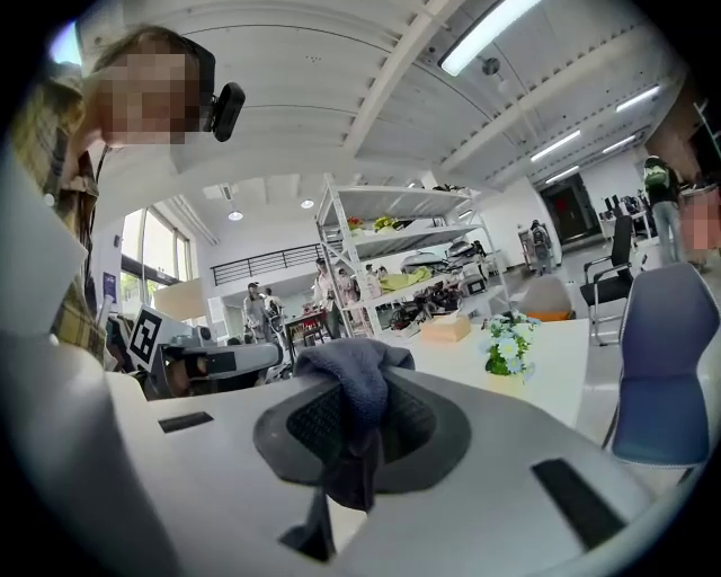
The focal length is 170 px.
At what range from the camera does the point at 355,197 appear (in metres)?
1.309

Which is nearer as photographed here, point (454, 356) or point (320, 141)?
point (454, 356)

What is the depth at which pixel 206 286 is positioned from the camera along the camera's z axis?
517.8cm

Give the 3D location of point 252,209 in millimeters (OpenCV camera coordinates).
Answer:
(-4945, -3312, 6353)

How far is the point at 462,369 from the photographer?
46.6 cm

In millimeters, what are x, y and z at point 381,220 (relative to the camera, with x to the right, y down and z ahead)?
(125, -498, 1275)

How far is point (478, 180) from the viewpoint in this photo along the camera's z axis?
11.225 feet

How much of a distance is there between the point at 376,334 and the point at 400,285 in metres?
0.483

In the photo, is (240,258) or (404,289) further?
(240,258)

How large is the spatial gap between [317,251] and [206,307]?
17.444 ft

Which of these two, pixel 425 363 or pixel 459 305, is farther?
pixel 459 305

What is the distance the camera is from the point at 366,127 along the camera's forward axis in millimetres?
1437

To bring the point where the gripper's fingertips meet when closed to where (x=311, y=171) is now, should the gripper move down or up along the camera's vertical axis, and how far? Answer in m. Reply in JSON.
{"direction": "up", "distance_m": 1.378}

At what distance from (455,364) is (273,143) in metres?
2.462

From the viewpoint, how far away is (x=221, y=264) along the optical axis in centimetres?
581.5

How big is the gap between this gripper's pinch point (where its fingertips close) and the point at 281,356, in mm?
113

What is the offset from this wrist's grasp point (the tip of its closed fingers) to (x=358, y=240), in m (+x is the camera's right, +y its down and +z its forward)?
(-0.036, -0.344, 1.005)

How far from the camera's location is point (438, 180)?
8.330 feet

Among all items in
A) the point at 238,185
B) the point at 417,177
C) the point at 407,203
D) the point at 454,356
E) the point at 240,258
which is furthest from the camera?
the point at 240,258

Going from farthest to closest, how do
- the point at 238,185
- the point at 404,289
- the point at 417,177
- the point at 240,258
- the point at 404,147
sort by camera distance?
the point at 240,258, the point at 238,185, the point at 417,177, the point at 404,147, the point at 404,289

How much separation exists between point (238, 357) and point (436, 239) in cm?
220.4

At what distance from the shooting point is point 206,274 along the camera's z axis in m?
5.344

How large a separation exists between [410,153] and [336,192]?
2079 millimetres

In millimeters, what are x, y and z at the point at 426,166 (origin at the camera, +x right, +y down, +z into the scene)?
(1053, -2035, 2502)

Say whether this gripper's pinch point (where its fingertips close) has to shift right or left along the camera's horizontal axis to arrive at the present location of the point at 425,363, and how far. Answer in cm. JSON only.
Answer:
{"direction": "right", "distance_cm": 23.6}

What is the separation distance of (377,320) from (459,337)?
50.8 cm

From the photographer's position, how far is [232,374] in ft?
0.433
